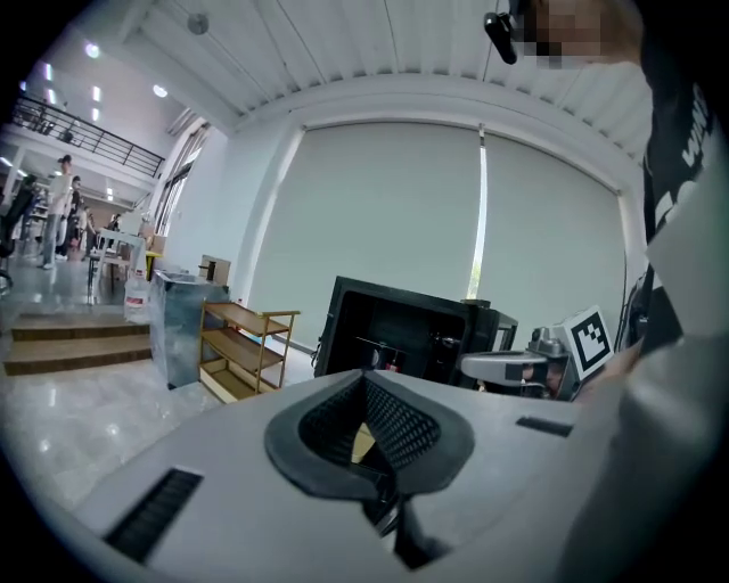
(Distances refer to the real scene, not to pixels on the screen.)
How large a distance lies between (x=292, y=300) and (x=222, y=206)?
4.330ft

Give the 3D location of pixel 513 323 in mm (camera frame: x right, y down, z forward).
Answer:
(490, 114, 449)

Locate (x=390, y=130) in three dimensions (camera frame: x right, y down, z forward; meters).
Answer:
(0.247, -1.443, 1.214)

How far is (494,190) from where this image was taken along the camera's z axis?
981 millimetres

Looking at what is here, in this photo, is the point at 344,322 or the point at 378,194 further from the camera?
the point at 378,194

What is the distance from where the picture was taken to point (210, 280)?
4.031 feet

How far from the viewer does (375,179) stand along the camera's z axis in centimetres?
121.8

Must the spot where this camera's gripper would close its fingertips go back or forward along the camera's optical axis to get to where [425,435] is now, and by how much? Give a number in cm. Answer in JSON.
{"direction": "back", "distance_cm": 5.4}

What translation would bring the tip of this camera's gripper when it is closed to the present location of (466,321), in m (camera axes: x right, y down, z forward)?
(0.237, 0.024, 0.256)

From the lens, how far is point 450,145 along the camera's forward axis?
1076 mm

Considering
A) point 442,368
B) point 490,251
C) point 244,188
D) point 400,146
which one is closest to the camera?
point 442,368

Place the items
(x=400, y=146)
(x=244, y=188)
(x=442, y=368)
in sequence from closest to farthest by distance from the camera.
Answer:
(x=442, y=368), (x=400, y=146), (x=244, y=188)

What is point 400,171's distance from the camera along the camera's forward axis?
3.841 feet

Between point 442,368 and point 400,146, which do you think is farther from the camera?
point 400,146

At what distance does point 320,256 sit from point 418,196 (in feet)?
2.829

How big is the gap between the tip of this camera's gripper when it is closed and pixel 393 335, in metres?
0.647

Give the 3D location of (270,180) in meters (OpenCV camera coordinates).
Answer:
(-0.876, -1.035, 1.354)

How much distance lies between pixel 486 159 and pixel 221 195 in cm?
259.7

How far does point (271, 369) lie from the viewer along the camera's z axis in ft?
3.788

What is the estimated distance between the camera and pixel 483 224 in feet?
3.293

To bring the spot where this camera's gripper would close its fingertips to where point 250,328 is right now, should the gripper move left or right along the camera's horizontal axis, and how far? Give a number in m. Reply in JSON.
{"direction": "left", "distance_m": 0.652}

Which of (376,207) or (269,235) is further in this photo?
(269,235)

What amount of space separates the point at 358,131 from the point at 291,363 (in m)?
2.129

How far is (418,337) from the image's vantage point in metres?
0.699

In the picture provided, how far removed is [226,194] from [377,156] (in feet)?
5.280

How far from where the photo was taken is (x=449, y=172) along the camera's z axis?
1.075 metres

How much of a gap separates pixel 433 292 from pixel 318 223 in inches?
40.13
